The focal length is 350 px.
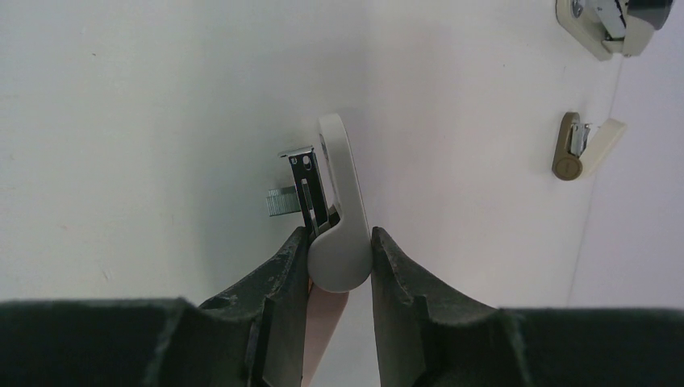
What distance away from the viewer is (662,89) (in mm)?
397

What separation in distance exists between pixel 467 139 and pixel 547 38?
127 mm

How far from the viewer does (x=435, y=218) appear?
230 millimetres

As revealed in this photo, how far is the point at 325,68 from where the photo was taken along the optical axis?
147mm

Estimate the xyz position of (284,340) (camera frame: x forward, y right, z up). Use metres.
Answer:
(0.070, -0.012, -0.030)

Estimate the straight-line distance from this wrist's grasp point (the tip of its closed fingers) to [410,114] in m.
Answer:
0.082

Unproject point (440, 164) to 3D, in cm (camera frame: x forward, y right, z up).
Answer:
(21.9, 6.0, 1.8)

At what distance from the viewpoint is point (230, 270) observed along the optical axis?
14.0cm

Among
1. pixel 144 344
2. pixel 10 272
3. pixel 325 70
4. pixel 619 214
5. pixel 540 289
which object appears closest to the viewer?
pixel 144 344

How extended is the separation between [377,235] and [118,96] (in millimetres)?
95

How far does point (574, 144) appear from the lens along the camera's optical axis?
1.097 ft

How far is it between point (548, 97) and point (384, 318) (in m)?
0.294

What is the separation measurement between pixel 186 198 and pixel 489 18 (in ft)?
0.680

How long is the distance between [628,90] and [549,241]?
214mm

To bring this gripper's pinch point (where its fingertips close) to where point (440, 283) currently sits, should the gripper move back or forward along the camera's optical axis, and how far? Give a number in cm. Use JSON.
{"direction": "back", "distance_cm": 6.2}

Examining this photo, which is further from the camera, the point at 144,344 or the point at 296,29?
the point at 296,29

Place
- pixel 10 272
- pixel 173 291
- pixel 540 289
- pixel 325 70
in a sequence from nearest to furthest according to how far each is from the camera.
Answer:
pixel 10 272 → pixel 173 291 → pixel 325 70 → pixel 540 289

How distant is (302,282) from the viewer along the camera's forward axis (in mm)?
95

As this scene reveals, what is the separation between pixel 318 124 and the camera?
0.415 feet

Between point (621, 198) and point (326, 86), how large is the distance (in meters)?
0.478

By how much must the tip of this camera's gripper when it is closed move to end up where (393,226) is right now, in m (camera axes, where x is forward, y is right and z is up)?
(0.053, 0.030, -0.002)

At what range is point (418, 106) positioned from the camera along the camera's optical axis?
192 mm

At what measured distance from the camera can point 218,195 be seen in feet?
0.425

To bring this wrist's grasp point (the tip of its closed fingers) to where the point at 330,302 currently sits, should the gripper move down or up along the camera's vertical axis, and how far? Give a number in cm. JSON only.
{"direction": "down", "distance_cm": 2.5}

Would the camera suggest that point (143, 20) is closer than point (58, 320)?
No

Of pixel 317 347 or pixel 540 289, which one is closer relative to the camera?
pixel 317 347

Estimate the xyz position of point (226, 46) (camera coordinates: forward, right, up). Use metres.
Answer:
(0.119, -0.041, 0.051)
